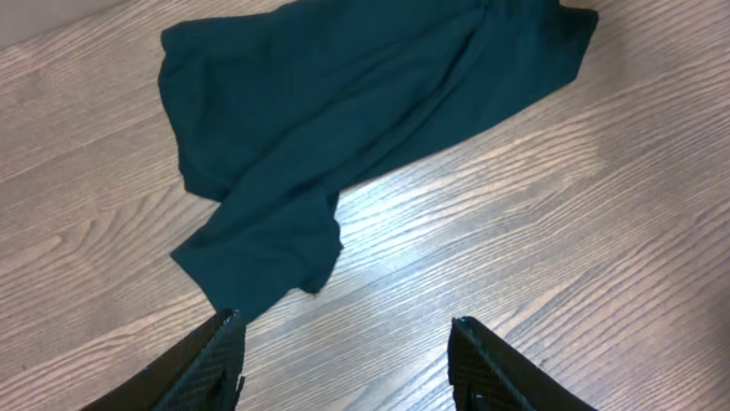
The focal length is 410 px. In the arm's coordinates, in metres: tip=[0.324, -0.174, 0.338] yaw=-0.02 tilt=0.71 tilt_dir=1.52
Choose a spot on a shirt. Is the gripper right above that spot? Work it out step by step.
Shirt: at (361, 112)
Where the gripper would land: (341, 299)
Offset right in the image: about 0.021 m
Offset up in the image: about 0.211 m
Image right, in the arm's axes = (cos(yaw), sin(yaw)) = (cos(-0.02), sin(-0.02)) = (1.000, -0.020)
Image up, in the arm's axes = (-sin(yaw), cos(yaw)) = (0.020, 1.000)
Move = offset right * image right + offset up * image up = 0.021 * (1.000, -0.020) + 0.211 * (0.020, 1.000) = (0.025, 0.211) m
Goal = tip + move = (0.324, -0.174) + (0.025, 0.211) = (0.349, 0.037) m
Distance to move = sqrt(0.025^2 + 0.211^2) = 0.212 m
Lined up (within 0.02 m)? 0.212 >= 0.02, so no
